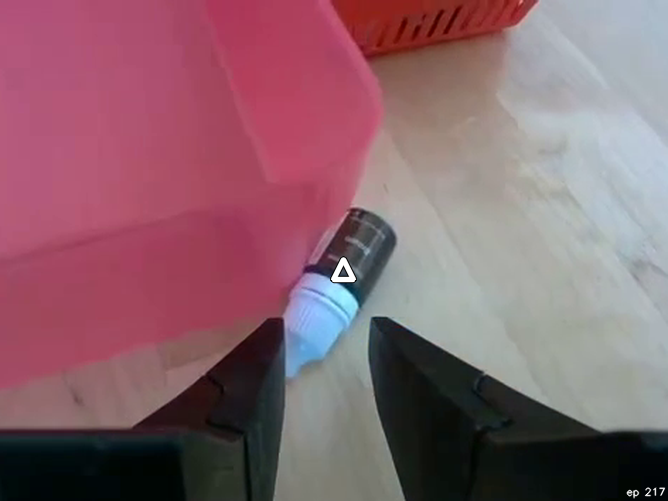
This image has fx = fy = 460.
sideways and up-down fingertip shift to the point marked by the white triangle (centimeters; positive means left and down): [-0.6, -0.9]
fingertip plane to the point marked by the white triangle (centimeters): 1.8
